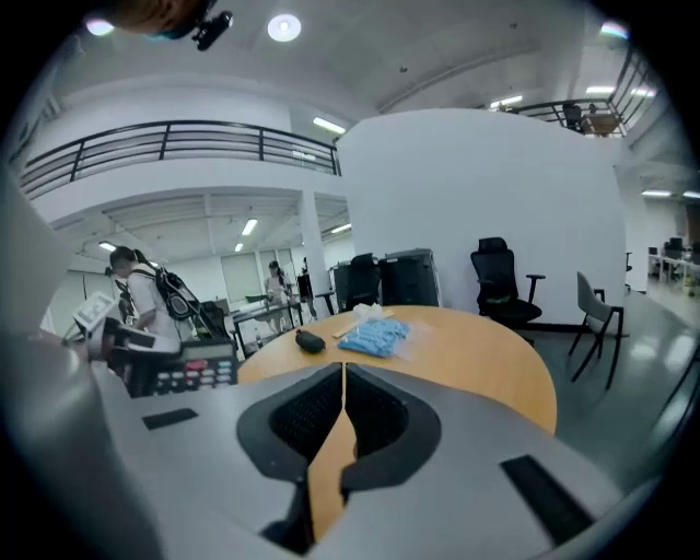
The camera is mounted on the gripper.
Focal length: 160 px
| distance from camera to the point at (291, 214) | 3.71 m |
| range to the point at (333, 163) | 2.99 m |
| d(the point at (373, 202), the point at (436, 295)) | 1.79 m |
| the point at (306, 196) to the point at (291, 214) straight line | 1.44 m |
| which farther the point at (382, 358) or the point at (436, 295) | The point at (436, 295) |
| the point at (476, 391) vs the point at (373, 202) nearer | The point at (476, 391) |
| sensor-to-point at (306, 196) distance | 2.46 m |
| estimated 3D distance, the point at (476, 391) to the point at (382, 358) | 0.27 m |
